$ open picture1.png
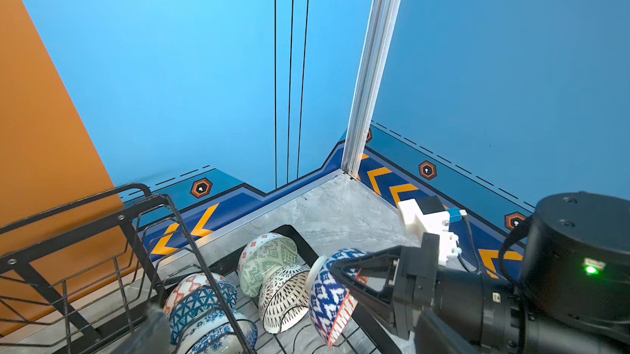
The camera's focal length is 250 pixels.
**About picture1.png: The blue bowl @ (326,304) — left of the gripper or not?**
no

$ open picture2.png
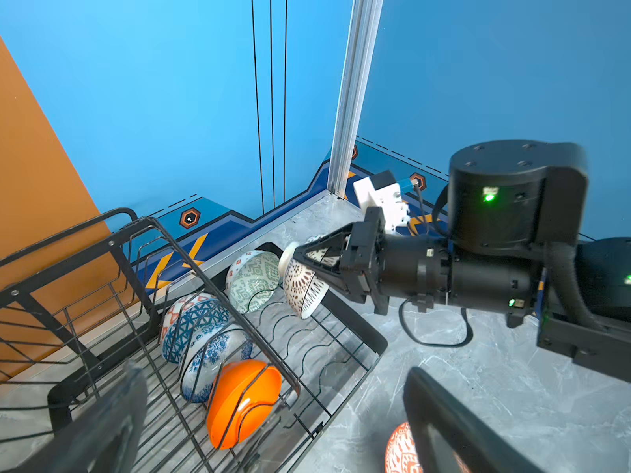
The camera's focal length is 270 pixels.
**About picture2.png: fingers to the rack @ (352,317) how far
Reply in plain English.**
About 39.0cm.

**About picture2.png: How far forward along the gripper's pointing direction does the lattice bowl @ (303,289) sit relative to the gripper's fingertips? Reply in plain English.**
19.0cm or so.

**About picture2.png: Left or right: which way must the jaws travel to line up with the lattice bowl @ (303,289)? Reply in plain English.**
Right!

